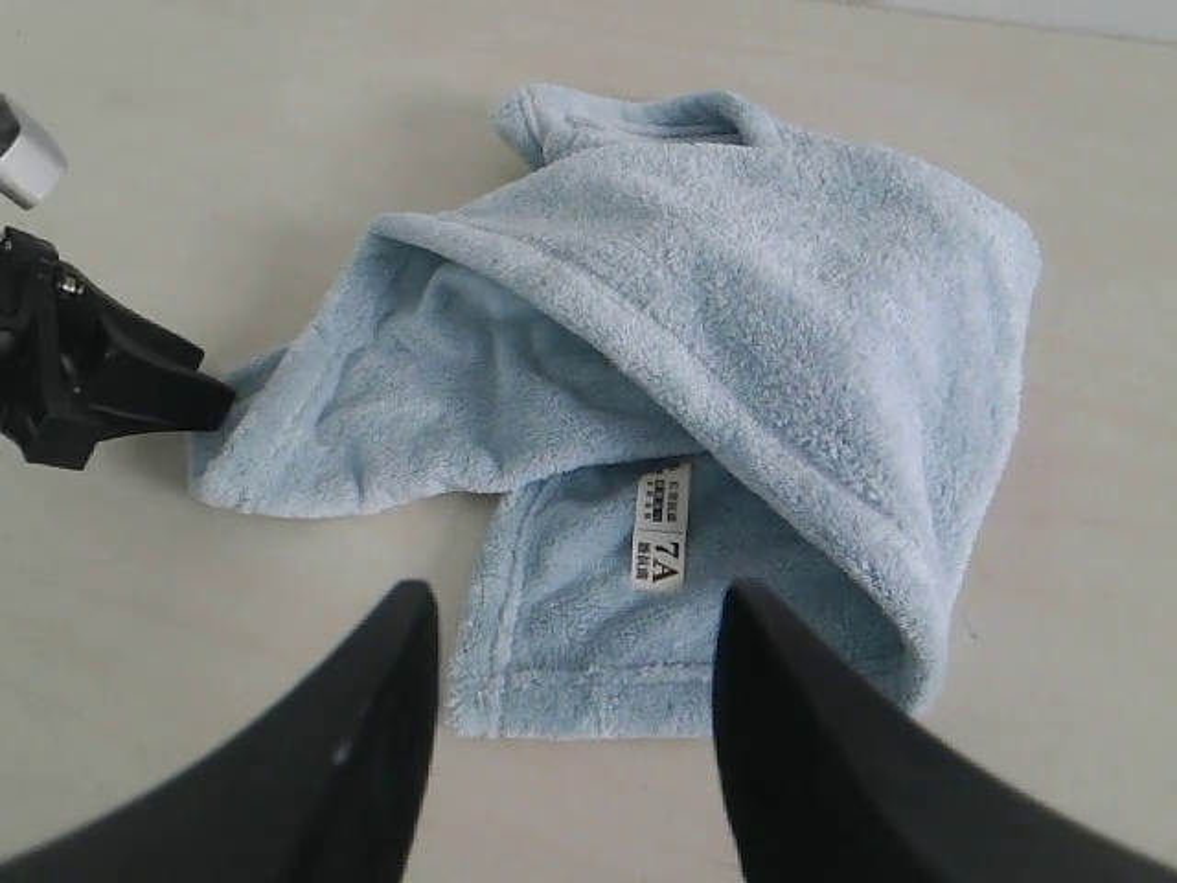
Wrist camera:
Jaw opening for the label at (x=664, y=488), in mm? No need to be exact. Approximately 21 mm
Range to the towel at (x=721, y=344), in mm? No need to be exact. Approximately 340 mm
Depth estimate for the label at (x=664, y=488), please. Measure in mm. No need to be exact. Approximately 363 mm
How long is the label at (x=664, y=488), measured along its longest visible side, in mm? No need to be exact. Approximately 48 mm
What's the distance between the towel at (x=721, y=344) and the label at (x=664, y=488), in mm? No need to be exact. Approximately 64 mm
